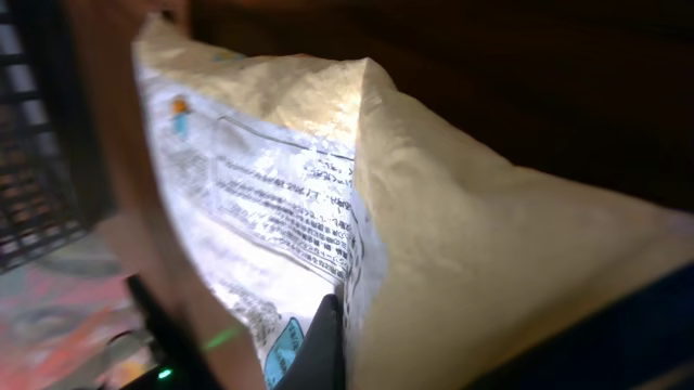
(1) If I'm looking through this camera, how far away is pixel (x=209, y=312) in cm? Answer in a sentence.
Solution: Pixel (x=209, y=312) is at a depth of 33.4 cm.
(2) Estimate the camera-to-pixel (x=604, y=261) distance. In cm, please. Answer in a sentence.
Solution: Pixel (x=604, y=261) appears at a camera distance of 7.2 cm.
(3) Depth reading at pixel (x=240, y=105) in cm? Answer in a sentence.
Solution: The camera is separated from pixel (x=240, y=105) by 14.5 cm.
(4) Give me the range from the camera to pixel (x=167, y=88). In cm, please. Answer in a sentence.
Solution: The distance between the lens and pixel (x=167, y=88) is 18.1 cm.
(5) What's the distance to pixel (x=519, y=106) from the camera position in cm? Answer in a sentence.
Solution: The distance from the camera to pixel (x=519, y=106) is 8.5 cm.
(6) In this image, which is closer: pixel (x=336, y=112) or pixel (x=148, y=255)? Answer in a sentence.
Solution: Of the two, pixel (x=336, y=112) and pixel (x=148, y=255), the one nearest the camera is pixel (x=336, y=112).
